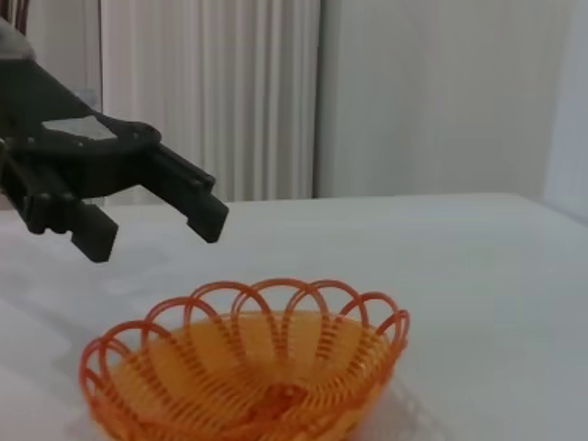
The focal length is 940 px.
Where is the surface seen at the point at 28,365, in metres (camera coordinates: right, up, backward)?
(-0.136, -0.075, -0.485)

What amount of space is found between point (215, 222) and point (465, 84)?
0.647 meters

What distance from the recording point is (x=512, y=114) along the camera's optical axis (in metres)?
0.954

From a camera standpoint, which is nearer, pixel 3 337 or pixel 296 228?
pixel 3 337

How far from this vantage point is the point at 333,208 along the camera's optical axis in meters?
0.823

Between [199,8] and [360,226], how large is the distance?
0.910m

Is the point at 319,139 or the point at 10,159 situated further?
the point at 319,139

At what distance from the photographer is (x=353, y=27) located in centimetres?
143.9

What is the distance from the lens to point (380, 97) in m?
1.334

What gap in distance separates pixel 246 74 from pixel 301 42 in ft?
0.348

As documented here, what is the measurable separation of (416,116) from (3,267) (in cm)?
69.2

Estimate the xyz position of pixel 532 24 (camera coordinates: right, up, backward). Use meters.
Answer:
(0.228, 0.187, -0.913)

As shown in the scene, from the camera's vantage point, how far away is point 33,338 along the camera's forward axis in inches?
20.43

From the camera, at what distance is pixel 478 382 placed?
485mm

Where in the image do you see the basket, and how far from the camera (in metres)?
(249, 396), 0.438 metres

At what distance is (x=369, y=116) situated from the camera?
1380 mm

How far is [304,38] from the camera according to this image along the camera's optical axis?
5.297 ft

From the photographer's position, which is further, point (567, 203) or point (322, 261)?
point (567, 203)
